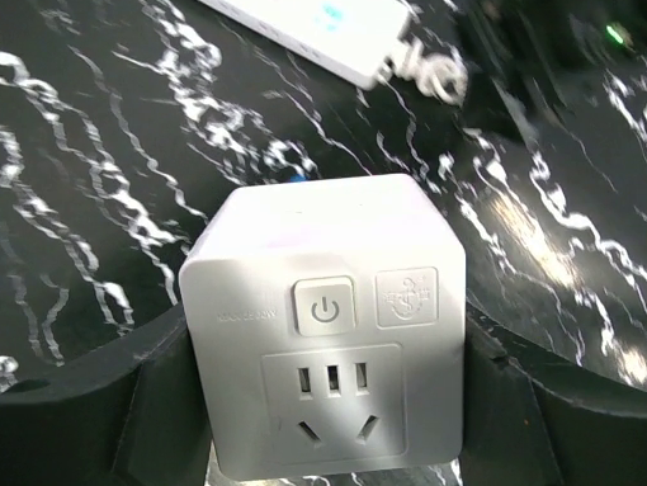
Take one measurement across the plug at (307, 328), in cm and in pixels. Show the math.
Real size: about 5.7 cm
Endpoints: (192, 337), (464, 316)
Apparent size = sqrt((464 - 192)^2 + (337 - 316)^2) = 273 px
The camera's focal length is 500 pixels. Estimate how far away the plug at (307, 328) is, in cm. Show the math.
Depth = focal length * real size / apparent size = 500 * 5.7 / 273 = 10.4 cm
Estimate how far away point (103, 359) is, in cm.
8.9
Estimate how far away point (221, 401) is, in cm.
10.7
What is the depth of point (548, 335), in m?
0.431
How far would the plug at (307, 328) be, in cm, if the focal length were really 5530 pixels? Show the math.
Depth = focal length * real size / apparent size = 5530 * 5.7 / 273 = 115.5 cm
